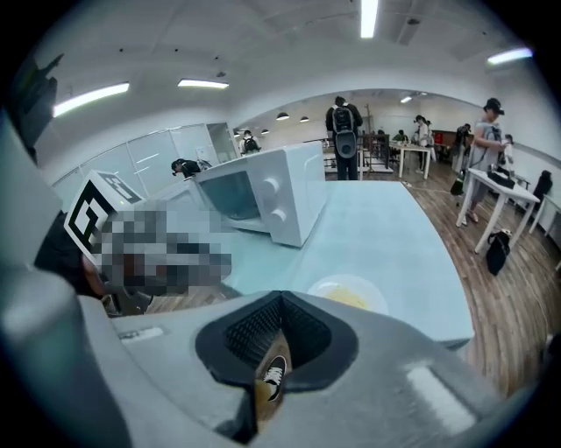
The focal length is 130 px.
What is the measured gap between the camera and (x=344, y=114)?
1534 mm

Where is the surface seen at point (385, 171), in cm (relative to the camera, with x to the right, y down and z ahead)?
(263.8, -139.5, 274.8)

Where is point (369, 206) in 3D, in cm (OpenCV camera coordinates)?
(34.3, -7.2, 46.4)

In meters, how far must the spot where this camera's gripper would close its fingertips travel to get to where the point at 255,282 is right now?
0.224

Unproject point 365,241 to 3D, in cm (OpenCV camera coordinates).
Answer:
(22.9, 4.6, 32.6)

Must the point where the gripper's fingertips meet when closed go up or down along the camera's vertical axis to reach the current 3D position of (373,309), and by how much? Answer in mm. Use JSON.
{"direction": "down", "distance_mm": 93}

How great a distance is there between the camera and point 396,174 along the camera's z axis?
2554 mm

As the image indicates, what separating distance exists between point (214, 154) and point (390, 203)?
170.63 inches

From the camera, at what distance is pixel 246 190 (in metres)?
0.689

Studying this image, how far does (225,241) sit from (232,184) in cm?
30.7

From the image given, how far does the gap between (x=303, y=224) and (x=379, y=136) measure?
4228 mm

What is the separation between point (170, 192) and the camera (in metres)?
0.378

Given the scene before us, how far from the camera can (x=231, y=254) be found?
0.408 meters

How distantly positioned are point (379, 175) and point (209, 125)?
4.881m

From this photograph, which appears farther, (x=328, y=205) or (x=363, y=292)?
(x=328, y=205)

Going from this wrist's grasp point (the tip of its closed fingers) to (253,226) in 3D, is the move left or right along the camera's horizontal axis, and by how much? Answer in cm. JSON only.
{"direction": "left", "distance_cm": 9.2}

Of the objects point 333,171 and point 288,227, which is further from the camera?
point 333,171

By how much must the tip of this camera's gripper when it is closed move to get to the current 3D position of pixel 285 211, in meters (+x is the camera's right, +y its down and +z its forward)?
(0.014, -0.084, 0.186)

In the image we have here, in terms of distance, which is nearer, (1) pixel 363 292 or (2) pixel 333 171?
(1) pixel 363 292

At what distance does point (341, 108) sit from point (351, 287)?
2403 mm

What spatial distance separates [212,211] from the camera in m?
0.529

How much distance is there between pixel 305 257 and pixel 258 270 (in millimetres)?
129

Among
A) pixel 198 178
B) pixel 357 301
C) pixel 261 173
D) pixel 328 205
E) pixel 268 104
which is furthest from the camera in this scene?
pixel 268 104

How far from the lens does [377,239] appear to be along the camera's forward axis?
1.057ft

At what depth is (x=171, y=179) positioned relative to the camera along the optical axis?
8.189ft

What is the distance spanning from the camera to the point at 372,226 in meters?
0.371

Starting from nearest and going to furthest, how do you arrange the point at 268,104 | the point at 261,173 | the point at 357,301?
the point at 357,301 → the point at 261,173 → the point at 268,104
